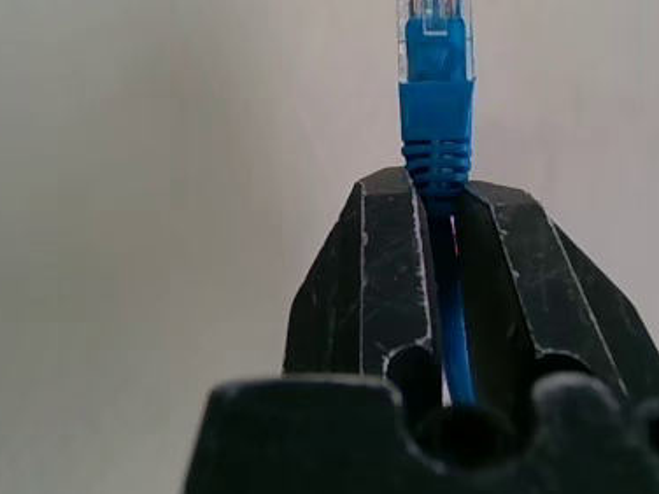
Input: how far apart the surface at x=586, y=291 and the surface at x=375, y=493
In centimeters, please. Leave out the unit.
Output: 3
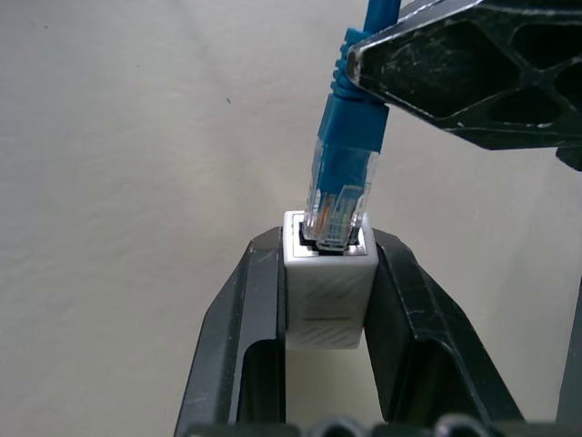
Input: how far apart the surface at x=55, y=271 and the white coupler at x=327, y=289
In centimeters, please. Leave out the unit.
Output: 6
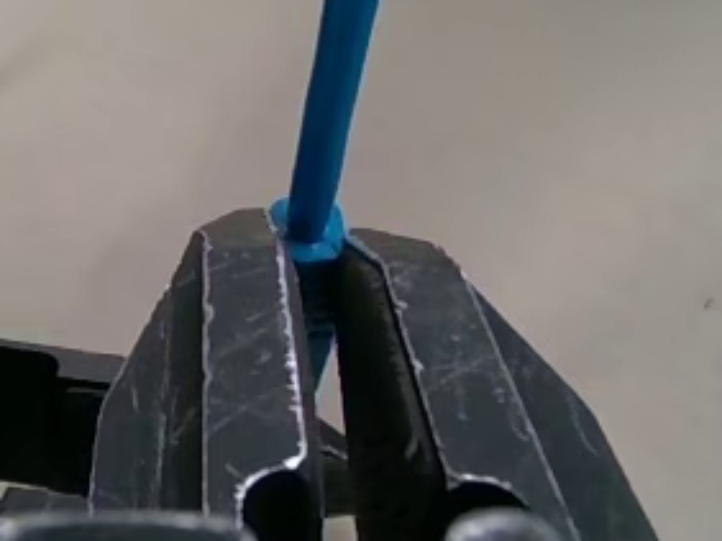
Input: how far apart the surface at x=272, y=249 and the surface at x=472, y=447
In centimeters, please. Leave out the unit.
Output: 3
